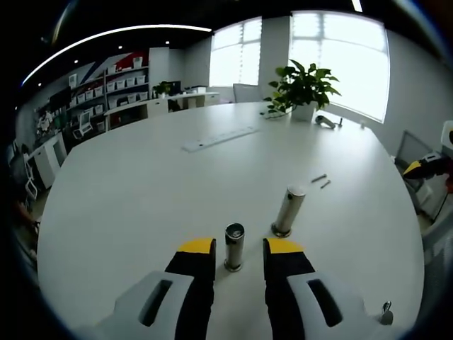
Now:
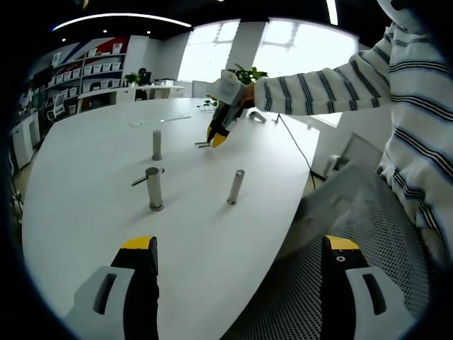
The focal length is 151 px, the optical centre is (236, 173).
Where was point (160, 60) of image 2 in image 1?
[186, 68]
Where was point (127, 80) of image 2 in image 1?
[155, 91]
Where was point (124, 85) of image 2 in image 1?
[153, 97]
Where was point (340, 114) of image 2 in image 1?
[386, 108]
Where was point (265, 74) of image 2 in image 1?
[329, 72]
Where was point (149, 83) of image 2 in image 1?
[181, 92]
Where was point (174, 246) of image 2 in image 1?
out of view
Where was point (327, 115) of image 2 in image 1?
[372, 111]
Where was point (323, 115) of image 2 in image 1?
[368, 111]
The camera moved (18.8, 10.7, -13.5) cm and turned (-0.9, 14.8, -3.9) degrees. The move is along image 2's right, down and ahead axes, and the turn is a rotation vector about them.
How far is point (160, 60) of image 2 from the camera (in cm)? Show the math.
Same point in image 1: (186, 68)
Lens distortion: too large to triangulate
Depth by eye ≈ 355.5 cm
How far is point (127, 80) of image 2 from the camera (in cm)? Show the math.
Same point in image 1: (155, 91)
Lens distortion: too large to triangulate
Depth by eye ≈ 204.1 cm
